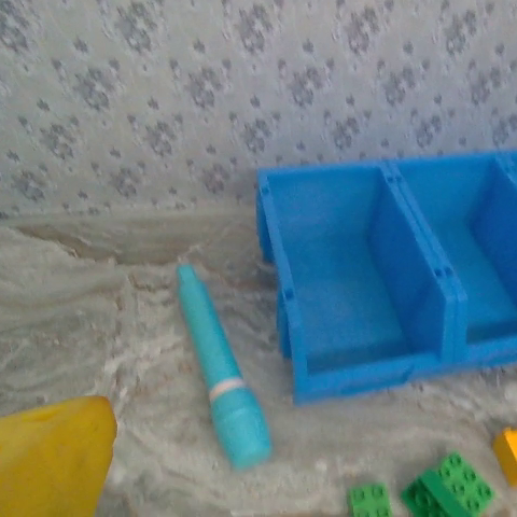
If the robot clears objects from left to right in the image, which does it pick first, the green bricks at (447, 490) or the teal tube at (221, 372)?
the teal tube
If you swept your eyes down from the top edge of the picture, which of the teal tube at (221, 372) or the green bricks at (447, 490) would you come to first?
the teal tube
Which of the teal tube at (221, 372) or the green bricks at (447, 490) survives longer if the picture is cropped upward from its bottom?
the teal tube
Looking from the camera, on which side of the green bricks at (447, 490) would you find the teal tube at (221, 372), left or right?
left
